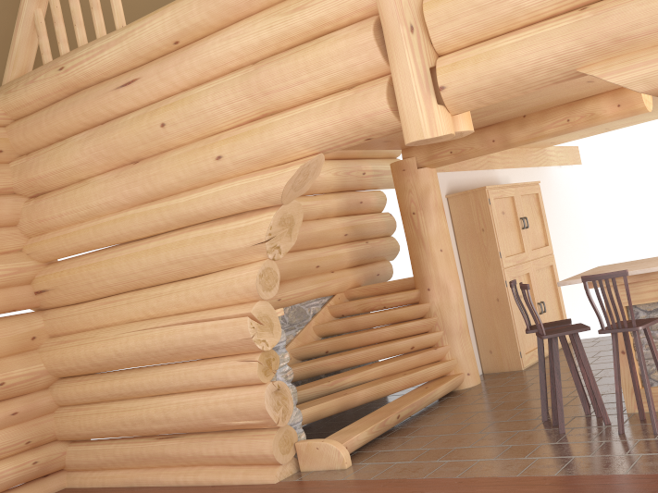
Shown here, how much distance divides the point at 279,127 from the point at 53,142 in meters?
3.28

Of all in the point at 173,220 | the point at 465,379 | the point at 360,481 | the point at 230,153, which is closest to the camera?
the point at 360,481

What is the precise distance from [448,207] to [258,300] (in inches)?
159

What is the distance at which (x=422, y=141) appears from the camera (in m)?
6.21

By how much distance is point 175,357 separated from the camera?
26.3 ft

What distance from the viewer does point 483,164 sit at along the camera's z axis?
38.8ft

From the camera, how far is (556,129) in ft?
29.4

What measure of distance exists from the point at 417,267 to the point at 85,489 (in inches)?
178

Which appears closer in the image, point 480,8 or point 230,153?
point 480,8

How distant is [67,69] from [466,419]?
5.39 m

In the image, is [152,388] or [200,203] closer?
[200,203]

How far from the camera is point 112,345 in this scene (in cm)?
839

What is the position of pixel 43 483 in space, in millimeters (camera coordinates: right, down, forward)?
(-3071, 2553, 9031)

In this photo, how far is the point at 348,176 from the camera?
11042 mm

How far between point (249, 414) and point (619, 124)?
25.9 feet

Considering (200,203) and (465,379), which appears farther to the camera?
(465,379)

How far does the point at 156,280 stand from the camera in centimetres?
824

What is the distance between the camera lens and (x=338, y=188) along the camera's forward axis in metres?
10.9

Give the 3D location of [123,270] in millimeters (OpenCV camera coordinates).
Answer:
(-2048, 242, 8358)

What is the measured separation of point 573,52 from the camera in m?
5.43

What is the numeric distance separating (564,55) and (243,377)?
397 cm

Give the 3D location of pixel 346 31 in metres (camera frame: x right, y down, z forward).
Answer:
(0.14, -1.69, 6.50)

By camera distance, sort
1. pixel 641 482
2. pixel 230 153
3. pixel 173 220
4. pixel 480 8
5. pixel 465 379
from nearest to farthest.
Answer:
pixel 641 482
pixel 480 8
pixel 230 153
pixel 173 220
pixel 465 379
